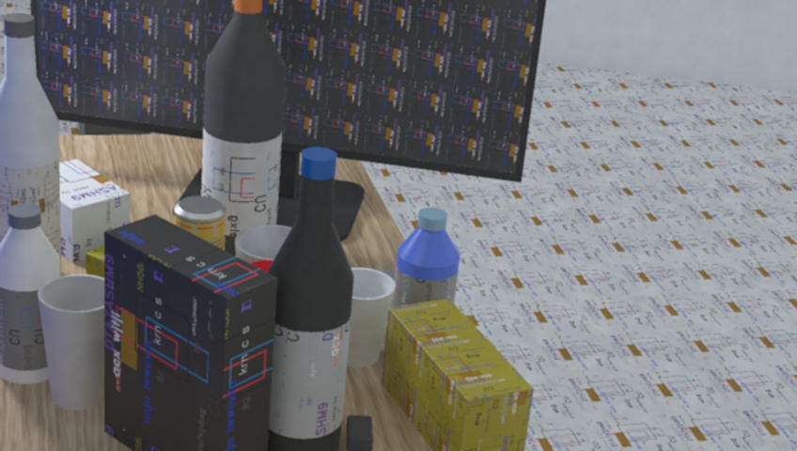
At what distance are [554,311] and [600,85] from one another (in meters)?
1.645

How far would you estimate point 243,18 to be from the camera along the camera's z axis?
1542mm

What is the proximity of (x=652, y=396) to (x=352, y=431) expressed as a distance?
181.2cm

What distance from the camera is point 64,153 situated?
74.30 inches

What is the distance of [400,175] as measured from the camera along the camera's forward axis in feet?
13.048

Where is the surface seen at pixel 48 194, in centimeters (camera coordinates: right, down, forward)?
(-37.0, -3.3, 150.5)

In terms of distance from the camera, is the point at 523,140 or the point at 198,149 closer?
the point at 523,140

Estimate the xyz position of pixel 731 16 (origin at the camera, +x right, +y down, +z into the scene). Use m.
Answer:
(1.129, -0.709, 4.824)

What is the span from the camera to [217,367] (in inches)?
46.48

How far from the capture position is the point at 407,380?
4.530ft

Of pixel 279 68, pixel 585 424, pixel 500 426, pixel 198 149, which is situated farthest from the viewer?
pixel 585 424

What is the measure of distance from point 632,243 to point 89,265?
2.328 m

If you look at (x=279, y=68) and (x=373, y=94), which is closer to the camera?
(x=279, y=68)

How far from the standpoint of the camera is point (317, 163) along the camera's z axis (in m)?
1.183

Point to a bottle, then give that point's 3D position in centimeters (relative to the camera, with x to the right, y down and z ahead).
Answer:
(310, 318), at (-7.5, 8.0, 122.1)

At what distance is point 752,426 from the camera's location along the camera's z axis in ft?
9.735

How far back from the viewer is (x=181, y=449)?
1.248 meters

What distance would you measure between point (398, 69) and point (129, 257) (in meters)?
0.570
